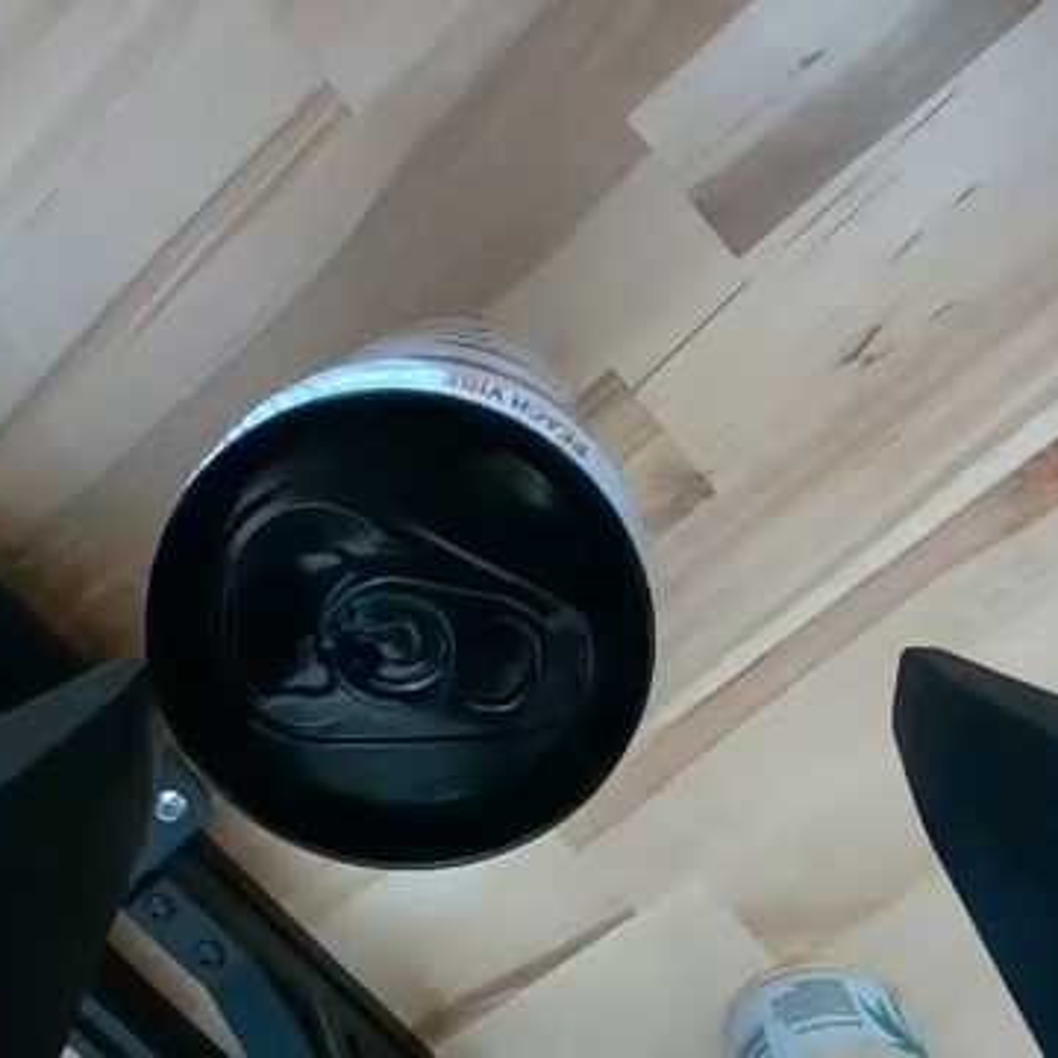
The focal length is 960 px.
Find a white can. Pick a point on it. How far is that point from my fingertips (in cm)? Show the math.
Where the fingertips would meet: pixel (529, 703), depth ≈ 11.0 cm
White can: pixel (818, 1012), depth ≈ 27.2 cm
Forward = object depth − fingertip depth = 27.2 − 11.0 = 16.2 cm
Right of the fingertips ≈ 9.9 cm
Down from the fingertips ≈ 11.8 cm
Distance = √(forward² + right² + down²) = √(16.2² + 9.9² + 11.8²) = 22.4 cm
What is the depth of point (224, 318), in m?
0.25
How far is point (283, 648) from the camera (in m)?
0.11
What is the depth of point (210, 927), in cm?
27.0
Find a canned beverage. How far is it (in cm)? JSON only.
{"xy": [398, 589], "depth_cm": 10.5}
